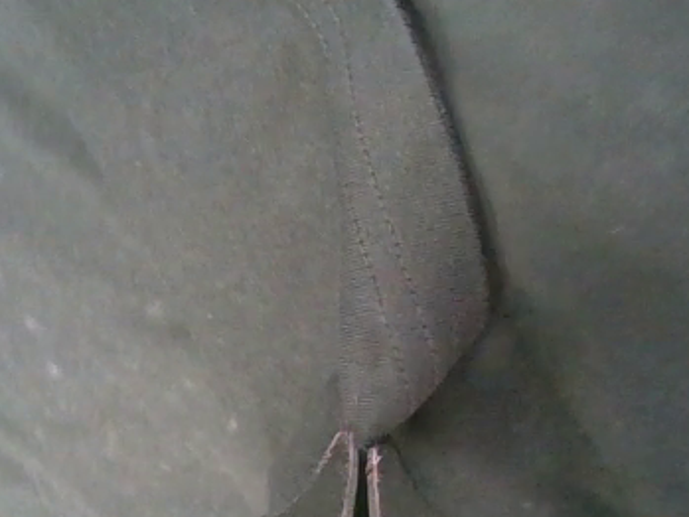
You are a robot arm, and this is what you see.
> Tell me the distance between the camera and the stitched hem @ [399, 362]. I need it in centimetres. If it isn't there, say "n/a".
Roughly 14.2 cm
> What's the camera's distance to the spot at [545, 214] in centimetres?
Roughly 13.0 cm
